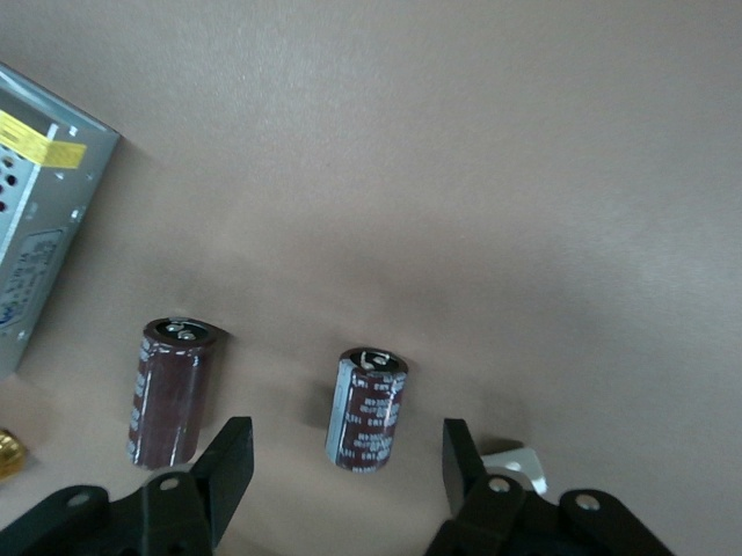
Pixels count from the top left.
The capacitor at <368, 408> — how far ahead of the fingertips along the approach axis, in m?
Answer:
0.023
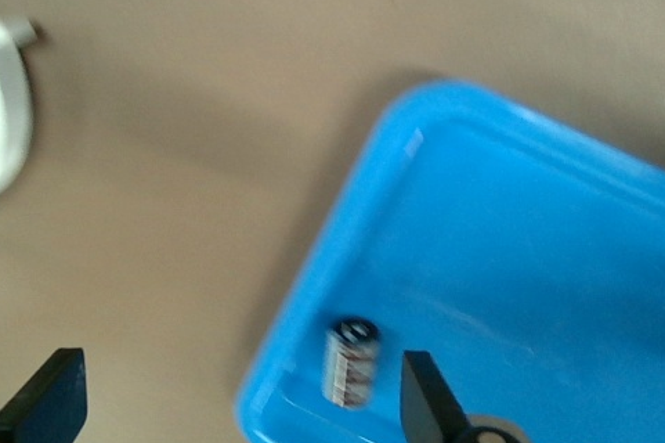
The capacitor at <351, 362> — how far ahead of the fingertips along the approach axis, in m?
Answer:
0.137
